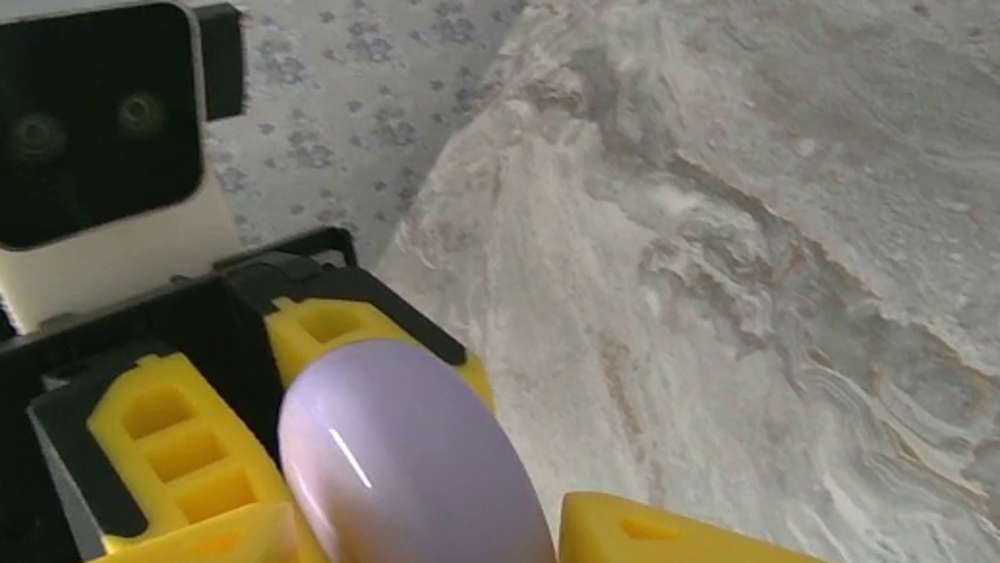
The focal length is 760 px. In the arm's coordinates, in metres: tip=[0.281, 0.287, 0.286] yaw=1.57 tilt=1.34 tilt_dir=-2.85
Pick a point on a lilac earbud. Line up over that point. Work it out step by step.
Lilac earbud: pixel (411, 486)
Spot straight below the gripper: (428, 532)
Gap right in the image ~ 0.007 m (measured parallel to the ground, though from here the point appears left of the landing spot)
Gap up in the image ~ 0.001 m
Image right, in the arm's axes = (cos(yaw), sin(yaw)) = (cos(1.57), sin(1.57)) = (0.001, 1.000)
Image up, in the arm's axes = (-sin(yaw), cos(yaw)) = (-1.000, 0.001)
Move = gap right * image right + gap up * image up = 0.007 * (0.001, 1.000) + 0.001 * (-1.000, 0.001) = (-0.001, 0.007) m
Target = tip + move = (0.281, 0.287) + (-0.001, 0.007) = (0.280, 0.294) m
Distance to move = sqrt((-0.001)**2 + 0.007**2) = 0.007 m
Already lined up (within 0.02 m)? 0.007 < 0.02, so yes
